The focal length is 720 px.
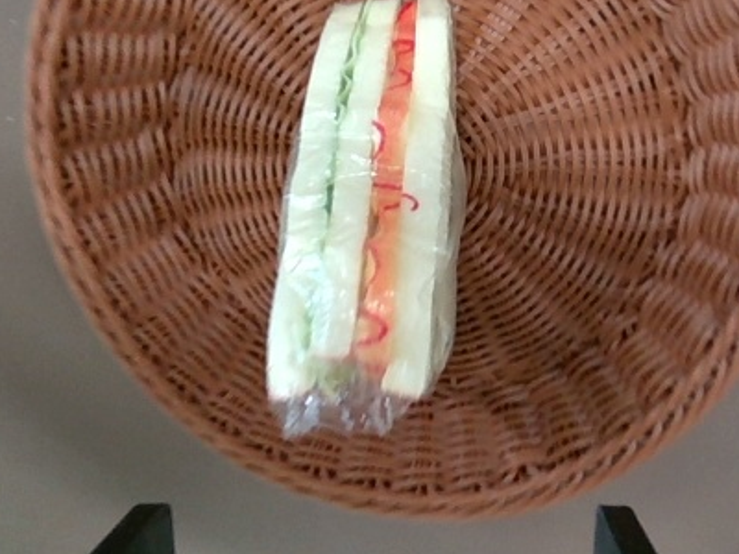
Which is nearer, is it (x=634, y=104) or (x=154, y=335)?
(x=634, y=104)

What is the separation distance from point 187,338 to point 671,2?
0.791 ft

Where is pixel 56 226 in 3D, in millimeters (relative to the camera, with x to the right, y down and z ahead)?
(-125, -20, 303)

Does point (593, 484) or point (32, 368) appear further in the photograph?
point (32, 368)

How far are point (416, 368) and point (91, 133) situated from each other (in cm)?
17.5

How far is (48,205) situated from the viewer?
300 millimetres

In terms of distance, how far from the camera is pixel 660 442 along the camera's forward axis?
26.8 centimetres

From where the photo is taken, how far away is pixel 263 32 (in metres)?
0.296

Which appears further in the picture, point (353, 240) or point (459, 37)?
point (459, 37)

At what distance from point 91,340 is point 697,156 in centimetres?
30.2

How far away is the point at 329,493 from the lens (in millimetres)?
316

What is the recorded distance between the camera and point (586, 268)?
0.973ft

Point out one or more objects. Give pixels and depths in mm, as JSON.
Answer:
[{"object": "basket", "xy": [690, 148], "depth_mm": 274}]

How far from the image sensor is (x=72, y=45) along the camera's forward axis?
0.280 m

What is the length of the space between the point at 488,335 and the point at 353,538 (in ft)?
0.481

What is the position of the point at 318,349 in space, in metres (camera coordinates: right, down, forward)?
(-0.014, 0.021, 0.212)

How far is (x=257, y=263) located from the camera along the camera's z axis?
332 mm

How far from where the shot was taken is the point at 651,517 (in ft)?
1.121
